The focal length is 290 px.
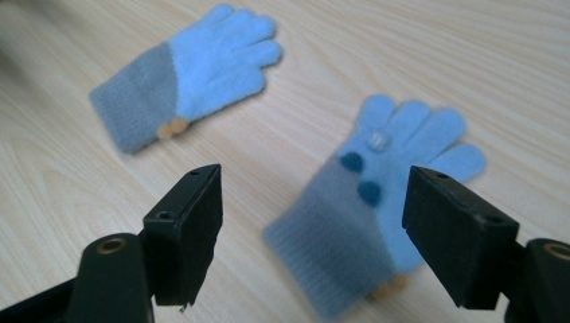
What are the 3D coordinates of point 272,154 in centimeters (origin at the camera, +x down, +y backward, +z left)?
(-0.5, -18.4, 0.8)

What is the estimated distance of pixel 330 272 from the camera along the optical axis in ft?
0.463

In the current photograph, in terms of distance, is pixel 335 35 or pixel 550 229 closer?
pixel 550 229

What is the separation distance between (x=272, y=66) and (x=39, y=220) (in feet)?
0.602

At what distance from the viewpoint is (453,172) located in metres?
0.160

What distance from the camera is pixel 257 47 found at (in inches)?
8.09

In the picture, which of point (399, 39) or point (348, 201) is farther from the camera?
point (399, 39)

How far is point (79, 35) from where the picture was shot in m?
0.244

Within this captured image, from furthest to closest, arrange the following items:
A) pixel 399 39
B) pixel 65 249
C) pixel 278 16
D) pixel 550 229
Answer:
pixel 278 16
pixel 399 39
pixel 65 249
pixel 550 229

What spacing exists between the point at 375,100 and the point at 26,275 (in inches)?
9.37

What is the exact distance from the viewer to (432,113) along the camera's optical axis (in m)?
0.175

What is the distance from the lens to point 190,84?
0.649 feet

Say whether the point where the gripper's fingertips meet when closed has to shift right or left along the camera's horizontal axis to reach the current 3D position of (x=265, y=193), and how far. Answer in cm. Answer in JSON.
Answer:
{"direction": "left", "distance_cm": 2.0}

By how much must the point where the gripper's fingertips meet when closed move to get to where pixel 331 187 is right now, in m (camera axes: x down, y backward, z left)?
(0.008, -0.046, -0.016)

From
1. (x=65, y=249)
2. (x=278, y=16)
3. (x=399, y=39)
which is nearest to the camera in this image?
(x=65, y=249)

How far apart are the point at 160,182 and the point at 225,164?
43mm

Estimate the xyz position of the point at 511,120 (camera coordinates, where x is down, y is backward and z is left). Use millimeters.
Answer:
(-24, -172, -135)

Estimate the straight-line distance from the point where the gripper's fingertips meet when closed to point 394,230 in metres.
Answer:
0.065

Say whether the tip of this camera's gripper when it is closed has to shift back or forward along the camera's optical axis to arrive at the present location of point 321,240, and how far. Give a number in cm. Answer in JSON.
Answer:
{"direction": "forward", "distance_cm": 3.5}

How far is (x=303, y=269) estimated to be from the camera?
14.3cm

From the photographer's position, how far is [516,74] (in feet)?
0.597

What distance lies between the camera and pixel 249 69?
199mm

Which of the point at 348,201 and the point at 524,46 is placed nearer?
the point at 348,201

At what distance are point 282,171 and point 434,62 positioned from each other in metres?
0.124

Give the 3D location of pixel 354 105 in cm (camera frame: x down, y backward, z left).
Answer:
(-3.6, -18.9, -4.5)

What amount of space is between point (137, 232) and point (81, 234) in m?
0.037

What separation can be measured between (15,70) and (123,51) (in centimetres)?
9.3
